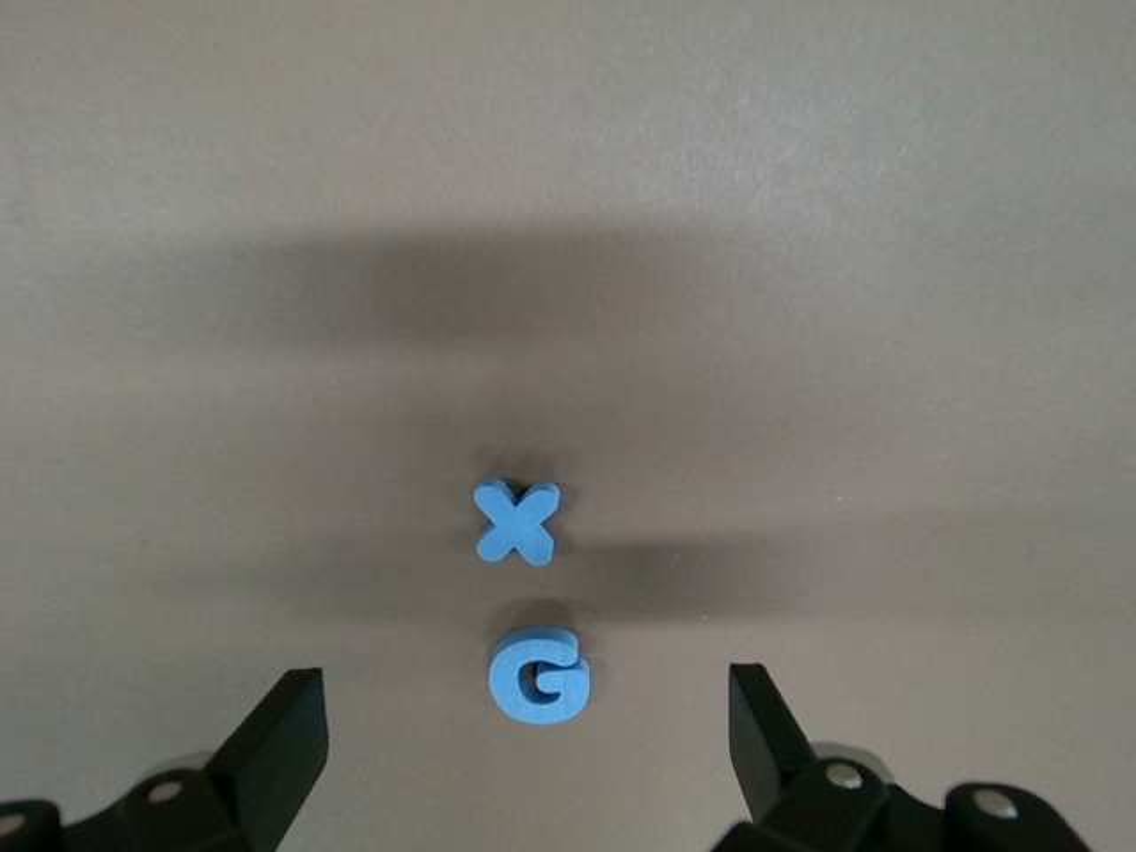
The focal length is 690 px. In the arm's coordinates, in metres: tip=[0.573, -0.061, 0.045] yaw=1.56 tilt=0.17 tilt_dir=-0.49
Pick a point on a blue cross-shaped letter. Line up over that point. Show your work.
Blue cross-shaped letter: at (519, 531)
Where the gripper would land: (548, 580)
Error right in the picture: about -0.007 m
Error up in the picture: about 0.020 m
Picture right, in the arm's axes = (cos(yaw), sin(yaw)) = (cos(1.56), sin(1.56)) = (0.011, 1.000)
Picture up, in the arm's axes = (-sin(yaw), cos(yaw)) = (-1.000, 0.011)
Move = error right * picture right + error up * picture up = -0.007 * (0.011, 1.000) + 0.020 * (-1.000, 0.011) = (-0.020, -0.007) m
Goal = tip + move = (0.573, -0.061) + (-0.020, -0.007) = (0.553, -0.068) m
Distance to move = sqrt((-0.020)^2 + (-0.007)^2) = 0.021 m
Lined up before moving (within 0.02 m)? 0.021 >= 0.02, so no
